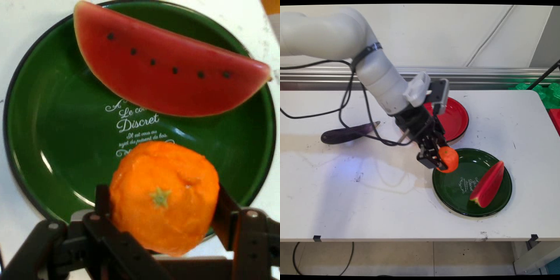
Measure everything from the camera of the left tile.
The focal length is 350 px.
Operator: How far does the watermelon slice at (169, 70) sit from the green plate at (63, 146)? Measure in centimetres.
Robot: 11.2 cm
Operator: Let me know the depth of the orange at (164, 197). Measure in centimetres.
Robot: 15.3 cm
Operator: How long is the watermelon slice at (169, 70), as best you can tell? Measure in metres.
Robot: 0.137 m
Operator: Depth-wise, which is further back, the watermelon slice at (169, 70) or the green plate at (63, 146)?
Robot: the green plate
